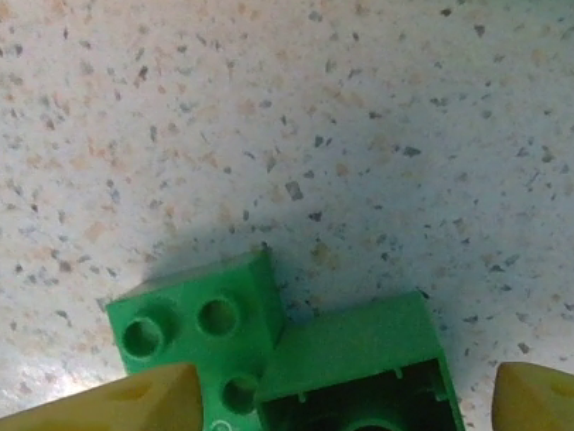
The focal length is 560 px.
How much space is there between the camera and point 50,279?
14.0 cm

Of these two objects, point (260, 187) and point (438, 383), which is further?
point (260, 187)

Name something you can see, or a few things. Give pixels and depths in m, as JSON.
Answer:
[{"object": "table", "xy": [563, 139], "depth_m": 0.119}]

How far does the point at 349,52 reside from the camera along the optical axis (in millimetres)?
123

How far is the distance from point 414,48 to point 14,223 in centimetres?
10.4

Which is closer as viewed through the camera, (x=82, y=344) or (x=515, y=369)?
(x=515, y=369)

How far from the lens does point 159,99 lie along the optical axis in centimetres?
13.1

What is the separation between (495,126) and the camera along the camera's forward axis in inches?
4.75

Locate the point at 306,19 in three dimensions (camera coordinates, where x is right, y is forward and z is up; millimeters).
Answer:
(4, 124, 45)

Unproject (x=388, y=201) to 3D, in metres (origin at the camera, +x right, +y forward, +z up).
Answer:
(0.023, 0.126, 0.003)

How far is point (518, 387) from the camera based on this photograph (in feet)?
0.260

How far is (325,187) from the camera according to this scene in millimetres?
128

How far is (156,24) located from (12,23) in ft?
0.115

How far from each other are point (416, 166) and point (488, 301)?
0.036m

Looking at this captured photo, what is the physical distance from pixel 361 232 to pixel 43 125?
3.14 inches

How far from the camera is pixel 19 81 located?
135 millimetres

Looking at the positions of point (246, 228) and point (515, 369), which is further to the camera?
point (246, 228)

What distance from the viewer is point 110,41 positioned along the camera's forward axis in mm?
131
